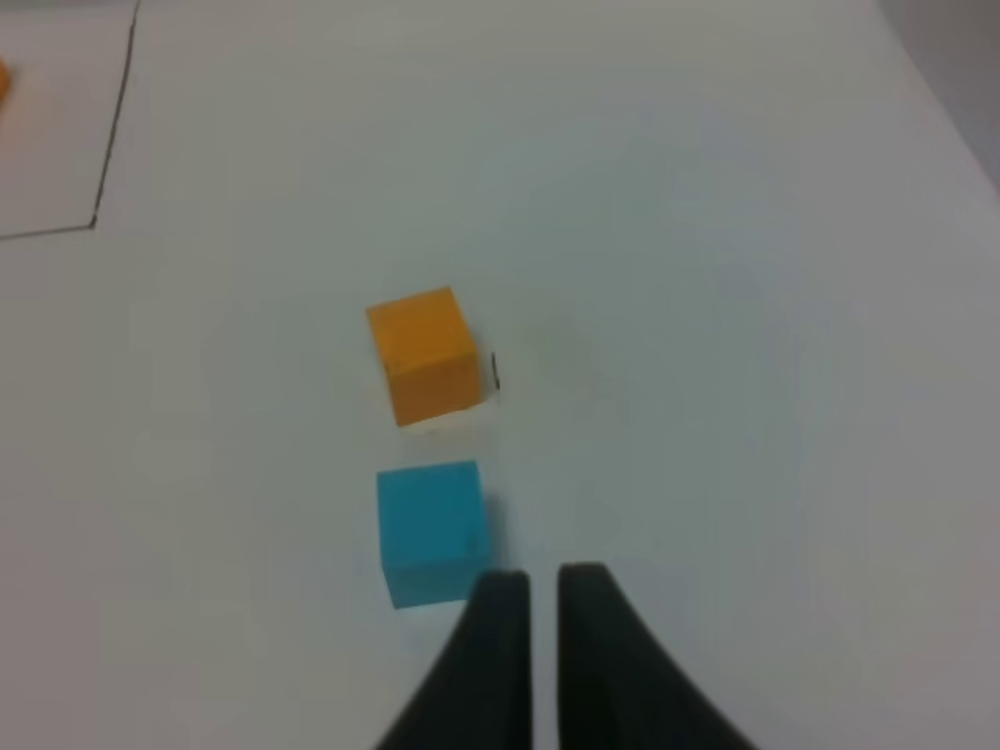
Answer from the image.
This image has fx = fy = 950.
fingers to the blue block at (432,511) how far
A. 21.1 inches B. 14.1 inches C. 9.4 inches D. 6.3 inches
C

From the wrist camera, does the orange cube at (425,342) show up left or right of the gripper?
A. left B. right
A

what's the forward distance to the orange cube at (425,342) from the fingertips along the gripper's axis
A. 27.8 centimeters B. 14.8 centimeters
A

